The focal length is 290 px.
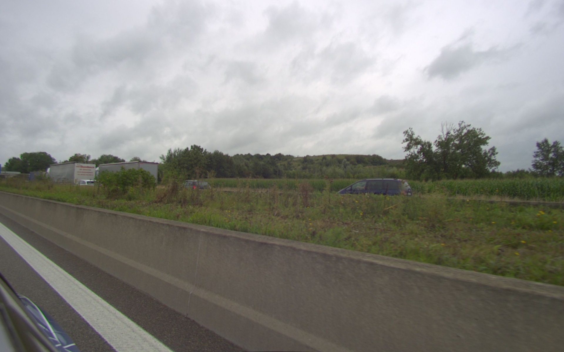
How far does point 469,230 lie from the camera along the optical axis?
3.27 meters

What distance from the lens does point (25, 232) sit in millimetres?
8439

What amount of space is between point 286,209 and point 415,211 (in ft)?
6.89

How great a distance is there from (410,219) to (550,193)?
31563mm

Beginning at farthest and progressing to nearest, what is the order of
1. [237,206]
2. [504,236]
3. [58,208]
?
1. [58,208]
2. [237,206]
3. [504,236]

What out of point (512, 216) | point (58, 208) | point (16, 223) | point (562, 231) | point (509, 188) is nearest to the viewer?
point (562, 231)

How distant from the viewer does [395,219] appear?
12.7 feet

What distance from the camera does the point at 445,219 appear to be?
3.50 metres

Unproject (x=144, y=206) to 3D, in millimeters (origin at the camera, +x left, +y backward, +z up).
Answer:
(2946, -6464, -677)

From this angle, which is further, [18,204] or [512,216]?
[18,204]

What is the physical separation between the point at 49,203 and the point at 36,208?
166cm

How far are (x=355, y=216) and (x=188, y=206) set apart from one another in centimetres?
384

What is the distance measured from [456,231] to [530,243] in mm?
610

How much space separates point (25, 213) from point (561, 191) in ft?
121

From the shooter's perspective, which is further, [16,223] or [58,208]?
[16,223]

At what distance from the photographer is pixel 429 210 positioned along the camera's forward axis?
4059 millimetres

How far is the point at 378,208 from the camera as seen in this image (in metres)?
4.88

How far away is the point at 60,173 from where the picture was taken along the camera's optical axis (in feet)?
146

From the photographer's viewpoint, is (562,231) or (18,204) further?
(18,204)

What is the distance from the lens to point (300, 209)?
491cm

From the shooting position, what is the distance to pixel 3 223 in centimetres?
1035

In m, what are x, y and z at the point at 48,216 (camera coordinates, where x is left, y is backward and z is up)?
(5.93, -7.59, -1.04)

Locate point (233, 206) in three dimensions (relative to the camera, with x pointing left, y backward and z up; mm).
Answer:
(880, -5860, -615)
